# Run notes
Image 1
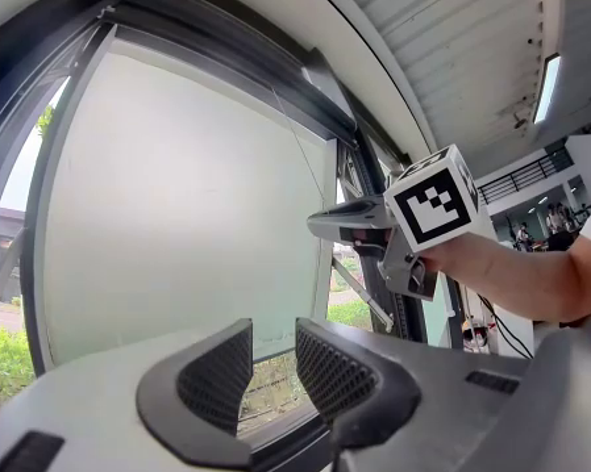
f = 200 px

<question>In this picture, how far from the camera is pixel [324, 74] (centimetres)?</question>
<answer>87.2cm.</answer>
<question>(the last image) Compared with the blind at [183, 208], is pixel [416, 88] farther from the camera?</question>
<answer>Yep.</answer>
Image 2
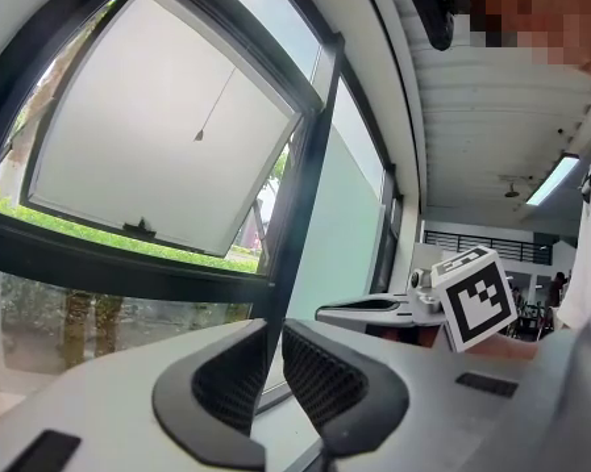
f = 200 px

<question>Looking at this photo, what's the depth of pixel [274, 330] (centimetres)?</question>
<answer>71.6cm.</answer>
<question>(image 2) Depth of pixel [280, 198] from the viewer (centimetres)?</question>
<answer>82.0cm.</answer>
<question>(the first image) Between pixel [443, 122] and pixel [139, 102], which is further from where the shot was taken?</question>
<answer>Pixel [443, 122].</answer>
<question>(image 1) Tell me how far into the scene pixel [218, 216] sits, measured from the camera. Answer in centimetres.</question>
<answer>45.6cm.</answer>
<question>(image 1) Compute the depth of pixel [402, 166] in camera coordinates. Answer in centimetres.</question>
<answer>222.3cm.</answer>
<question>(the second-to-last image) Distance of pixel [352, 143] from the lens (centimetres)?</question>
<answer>70.8cm.</answer>
